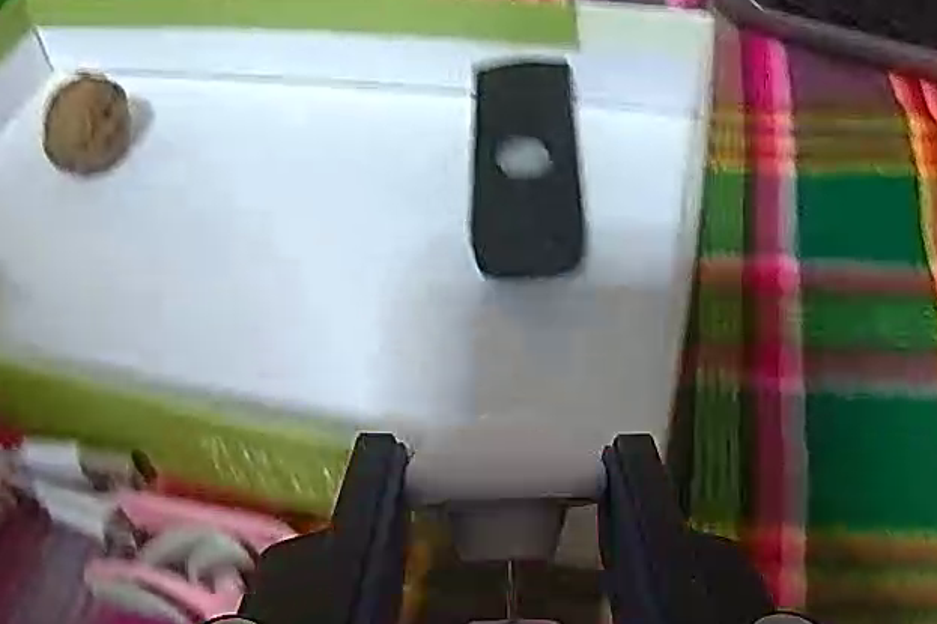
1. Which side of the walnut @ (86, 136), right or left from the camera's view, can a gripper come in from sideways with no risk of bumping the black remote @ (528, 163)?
left
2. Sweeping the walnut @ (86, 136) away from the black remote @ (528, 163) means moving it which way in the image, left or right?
left
